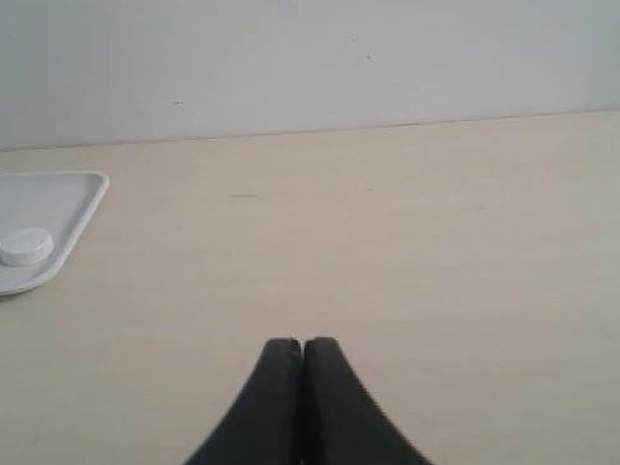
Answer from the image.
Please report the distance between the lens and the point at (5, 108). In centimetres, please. 67.6
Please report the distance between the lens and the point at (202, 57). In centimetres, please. 65.5
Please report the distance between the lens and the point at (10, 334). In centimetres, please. 43.2
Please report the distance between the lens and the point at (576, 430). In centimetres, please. 35.1
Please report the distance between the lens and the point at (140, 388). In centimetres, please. 38.7
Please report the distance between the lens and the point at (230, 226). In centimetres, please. 54.1
